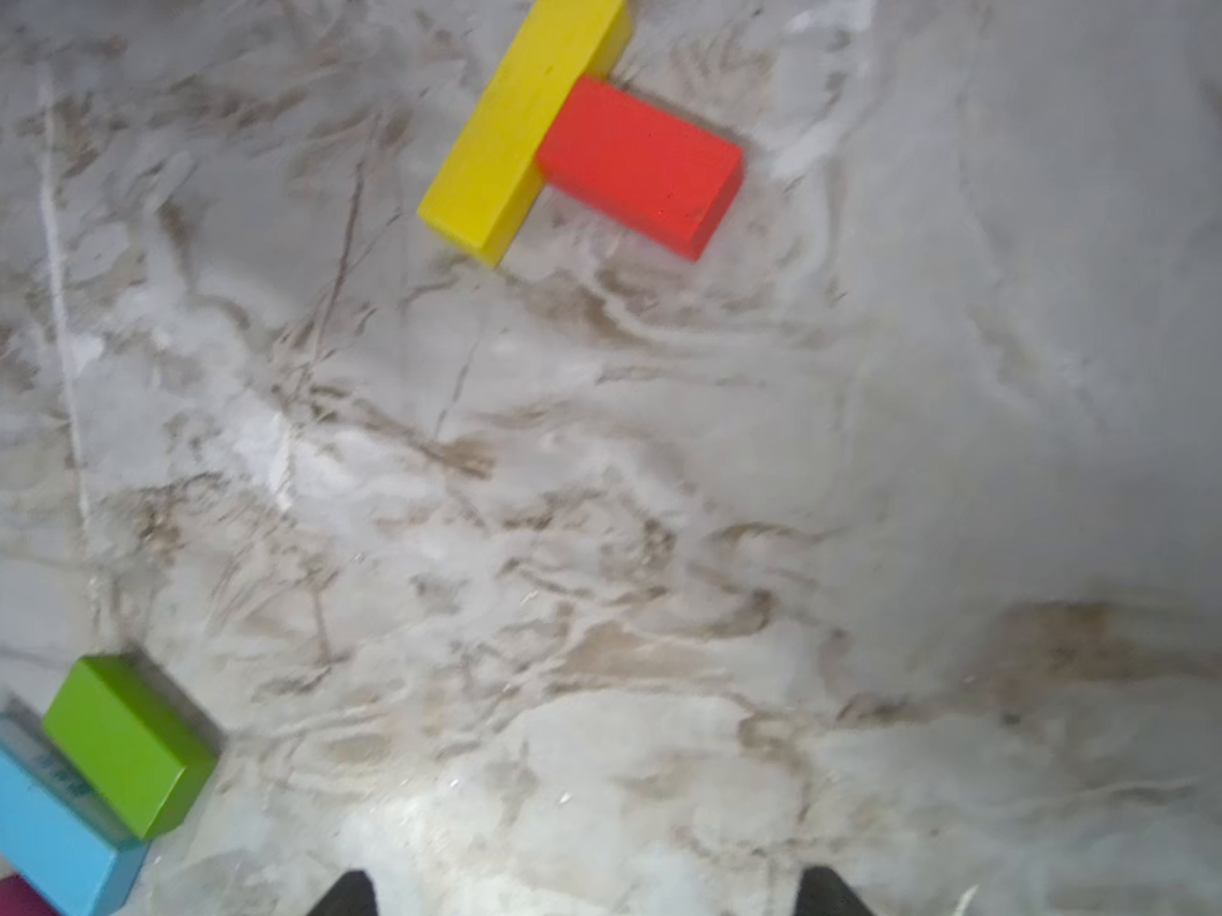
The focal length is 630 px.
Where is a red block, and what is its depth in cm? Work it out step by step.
Position in the image: (623, 155)
Endpoints: (556, 118), (725, 209)
Span in the image = sqrt((725 - 556)^2 + (209 - 118)^2) = 192 px
Real span ≈ 6.2 cm
Depth = focal length * real span / span in the image = 630 * 6.2 / 192 = 20.3 cm
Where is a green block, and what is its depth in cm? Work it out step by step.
Position in the image: (131, 748)
Endpoints: (68, 677), (188, 810)
Span in the image = sqrt((188 - 68)^2 + (810 - 677)^2) = 179 px
Real span ≈ 6.3 cm
Depth = focal length * real span / span in the image = 630 * 6.3 / 179 = 22.2 cm
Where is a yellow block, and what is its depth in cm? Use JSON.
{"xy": [573, 34], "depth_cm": 20.3}
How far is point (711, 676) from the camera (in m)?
0.19
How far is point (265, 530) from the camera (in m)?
0.23
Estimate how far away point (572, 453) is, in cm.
20.4
